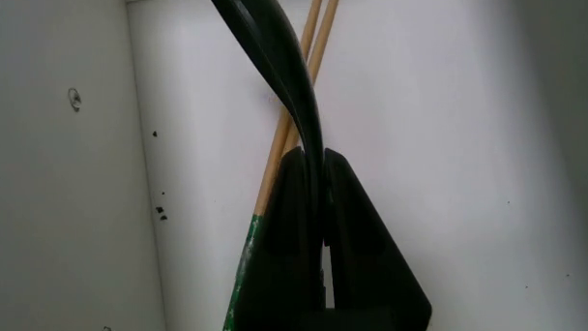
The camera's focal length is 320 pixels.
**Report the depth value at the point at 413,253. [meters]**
0.18 meters

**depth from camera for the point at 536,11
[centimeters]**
20 centimeters

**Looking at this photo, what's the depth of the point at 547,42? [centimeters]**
20 centimeters

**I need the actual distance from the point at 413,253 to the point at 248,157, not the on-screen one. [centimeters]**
11 centimeters

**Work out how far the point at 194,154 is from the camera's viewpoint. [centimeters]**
19 centimeters

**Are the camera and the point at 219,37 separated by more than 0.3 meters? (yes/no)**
no

